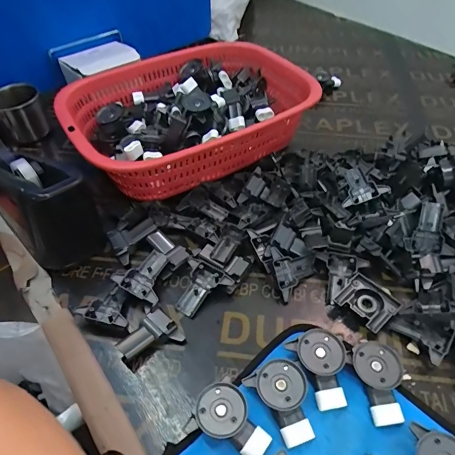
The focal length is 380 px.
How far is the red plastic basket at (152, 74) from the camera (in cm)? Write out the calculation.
Edges: (78, 151), (316, 79)
True span: about 37.2 cm
Apparent span = sqrt((316 - 78)^2 + (151 - 79)^2) = 249 px
Distance = focal length * true span / apparent span = 380 * 37.2 / 249 = 56.8 cm
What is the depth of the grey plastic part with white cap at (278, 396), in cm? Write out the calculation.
Edges: (263, 365), (314, 438)
True span: about 7.7 cm
Apparent span = sqrt((314 - 263)^2 + (438 - 365)^2) = 89 px
Distance = focal length * true span / apparent span = 380 * 7.7 / 89 = 32.9 cm
